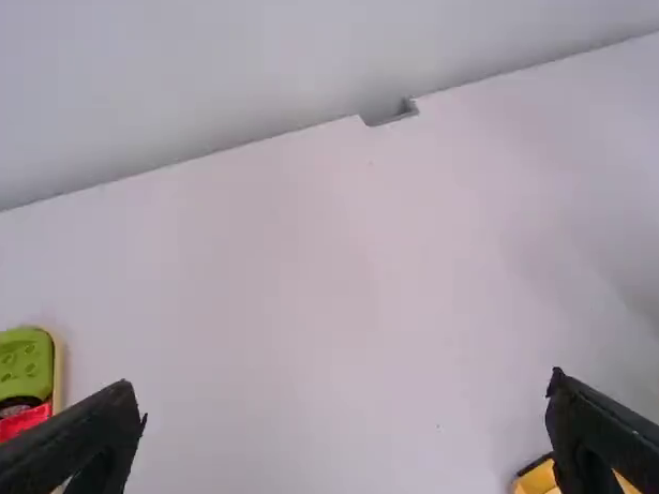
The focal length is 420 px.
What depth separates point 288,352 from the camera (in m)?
0.31

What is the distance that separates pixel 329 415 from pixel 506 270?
0.18 m

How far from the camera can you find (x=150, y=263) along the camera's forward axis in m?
0.38

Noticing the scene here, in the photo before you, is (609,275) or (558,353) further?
(609,275)

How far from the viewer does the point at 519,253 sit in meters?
0.35

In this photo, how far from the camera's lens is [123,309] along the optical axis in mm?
350

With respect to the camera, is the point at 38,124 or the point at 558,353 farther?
the point at 38,124

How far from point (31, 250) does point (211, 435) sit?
26.7cm

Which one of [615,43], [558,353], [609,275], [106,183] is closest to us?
[558,353]

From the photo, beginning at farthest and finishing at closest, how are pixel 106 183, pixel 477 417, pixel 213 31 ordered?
pixel 106 183 → pixel 213 31 → pixel 477 417

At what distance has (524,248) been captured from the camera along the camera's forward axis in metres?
0.35

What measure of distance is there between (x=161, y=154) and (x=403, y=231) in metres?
0.29

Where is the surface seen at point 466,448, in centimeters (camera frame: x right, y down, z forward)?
(8.7, 12.9, 26.2)

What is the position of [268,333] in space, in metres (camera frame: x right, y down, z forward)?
(-0.047, 0.067, 0.324)

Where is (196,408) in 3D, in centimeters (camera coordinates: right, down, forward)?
(-9.3, 11.3, 29.3)

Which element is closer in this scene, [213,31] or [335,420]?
[335,420]

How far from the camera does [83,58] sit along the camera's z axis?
385 millimetres

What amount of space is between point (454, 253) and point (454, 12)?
294 mm

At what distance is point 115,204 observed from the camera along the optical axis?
1.418 ft

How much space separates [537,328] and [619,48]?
453 mm

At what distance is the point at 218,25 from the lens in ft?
1.31

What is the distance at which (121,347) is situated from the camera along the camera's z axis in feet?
1.08

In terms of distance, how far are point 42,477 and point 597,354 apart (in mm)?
329
